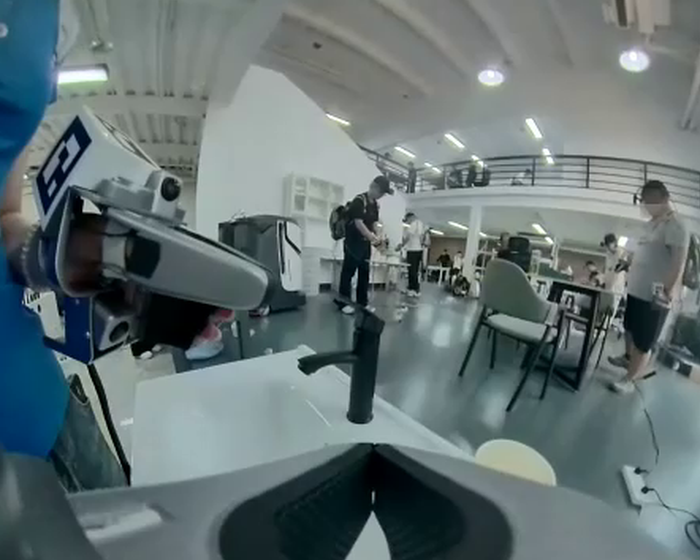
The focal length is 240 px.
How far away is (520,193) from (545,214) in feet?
2.686

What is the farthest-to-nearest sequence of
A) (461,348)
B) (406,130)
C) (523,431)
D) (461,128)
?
(406,130) > (461,128) > (461,348) > (523,431)

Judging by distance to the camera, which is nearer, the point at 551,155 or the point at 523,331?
the point at 523,331

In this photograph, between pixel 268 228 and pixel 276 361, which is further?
pixel 268 228

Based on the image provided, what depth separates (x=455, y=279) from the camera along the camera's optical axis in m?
5.322

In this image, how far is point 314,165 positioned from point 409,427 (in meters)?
4.297

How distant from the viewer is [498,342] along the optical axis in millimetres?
2136

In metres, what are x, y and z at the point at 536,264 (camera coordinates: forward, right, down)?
(1.467, 1.354, -0.162)

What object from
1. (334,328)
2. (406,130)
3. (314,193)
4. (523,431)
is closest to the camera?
(523,431)

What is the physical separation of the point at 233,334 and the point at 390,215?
14.305ft

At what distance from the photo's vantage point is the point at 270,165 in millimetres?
3511

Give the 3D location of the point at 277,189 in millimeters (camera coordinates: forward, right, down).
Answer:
(3660, -1119, -1427)

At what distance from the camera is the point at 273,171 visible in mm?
3559

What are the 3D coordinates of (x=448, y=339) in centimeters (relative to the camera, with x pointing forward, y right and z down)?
(217.7, 98.3, 57.3)

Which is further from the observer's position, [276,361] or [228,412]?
[276,361]

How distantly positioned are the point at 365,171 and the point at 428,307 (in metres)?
2.886

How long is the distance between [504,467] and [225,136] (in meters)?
3.513

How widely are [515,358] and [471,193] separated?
4877mm

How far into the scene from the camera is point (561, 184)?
4095mm

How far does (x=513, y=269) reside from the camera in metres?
1.009

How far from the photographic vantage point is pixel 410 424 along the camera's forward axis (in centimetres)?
32.2

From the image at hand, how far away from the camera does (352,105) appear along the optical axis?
655.4cm

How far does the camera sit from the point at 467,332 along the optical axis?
7.907ft
